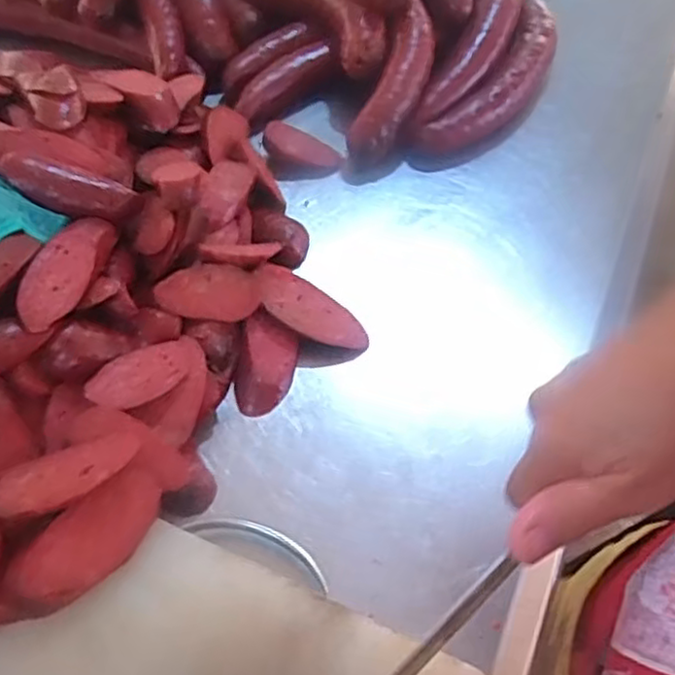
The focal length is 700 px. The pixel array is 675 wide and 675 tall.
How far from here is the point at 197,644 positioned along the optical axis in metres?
0.362

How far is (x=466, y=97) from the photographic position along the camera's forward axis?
0.629 metres

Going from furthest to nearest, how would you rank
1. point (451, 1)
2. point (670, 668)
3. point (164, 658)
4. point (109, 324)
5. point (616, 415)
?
point (451, 1) > point (109, 324) > point (164, 658) > point (616, 415) > point (670, 668)

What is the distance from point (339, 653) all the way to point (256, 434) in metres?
0.148

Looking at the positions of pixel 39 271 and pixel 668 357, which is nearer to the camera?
pixel 668 357

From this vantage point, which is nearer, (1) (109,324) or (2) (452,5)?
(1) (109,324)

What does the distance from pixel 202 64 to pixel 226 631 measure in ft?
1.713

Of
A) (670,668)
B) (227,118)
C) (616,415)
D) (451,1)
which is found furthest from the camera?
(451,1)

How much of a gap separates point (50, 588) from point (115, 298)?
0.168 m

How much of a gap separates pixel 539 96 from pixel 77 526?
557mm

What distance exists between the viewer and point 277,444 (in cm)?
45.2

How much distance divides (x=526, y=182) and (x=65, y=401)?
41.7 centimetres

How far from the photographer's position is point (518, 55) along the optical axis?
66.8 cm

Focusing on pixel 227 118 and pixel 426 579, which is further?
pixel 227 118

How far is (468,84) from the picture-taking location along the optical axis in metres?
0.635

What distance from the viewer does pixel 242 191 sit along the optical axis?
53.8 cm

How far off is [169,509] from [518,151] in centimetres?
43.5

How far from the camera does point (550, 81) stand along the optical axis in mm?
683

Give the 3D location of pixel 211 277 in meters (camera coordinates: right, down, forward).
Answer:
(-0.085, -0.040, 0.464)

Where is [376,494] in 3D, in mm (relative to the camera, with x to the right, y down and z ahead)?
(23, 95, 430)

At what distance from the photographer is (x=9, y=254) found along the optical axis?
0.401 meters

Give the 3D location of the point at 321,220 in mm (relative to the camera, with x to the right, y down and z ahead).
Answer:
(-14, -99, 591)

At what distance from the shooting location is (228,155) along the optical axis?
57.4 cm
